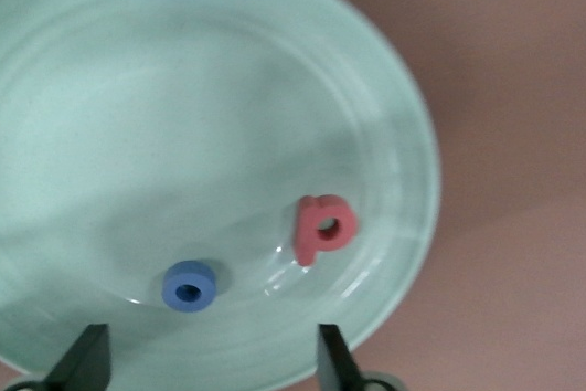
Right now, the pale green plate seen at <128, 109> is 0.093 m from the gripper tips.
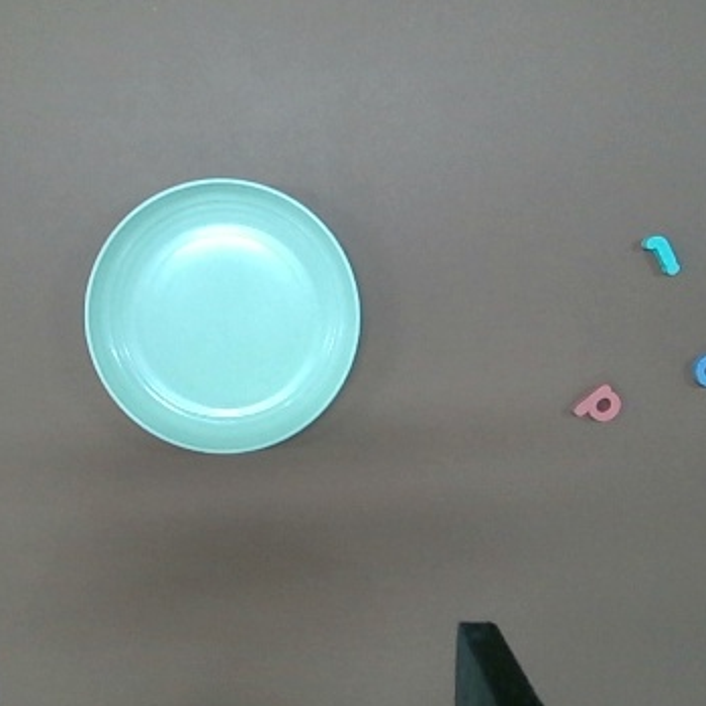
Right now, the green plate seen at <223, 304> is 0.429 m from the gripper tips.
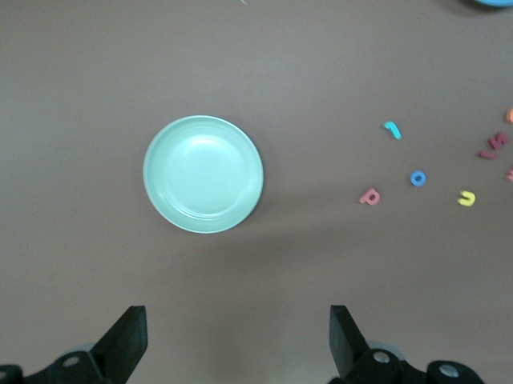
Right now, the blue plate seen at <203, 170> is 0.395 m from the gripper tips.
